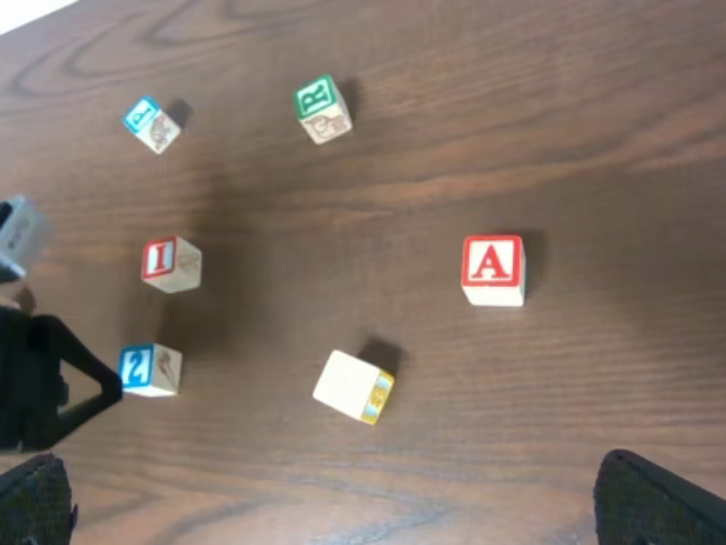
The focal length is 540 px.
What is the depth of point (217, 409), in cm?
36.3
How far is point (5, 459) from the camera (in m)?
0.428
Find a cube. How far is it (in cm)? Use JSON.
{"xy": [353, 385], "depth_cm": 29.8}
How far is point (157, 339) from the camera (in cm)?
40.3
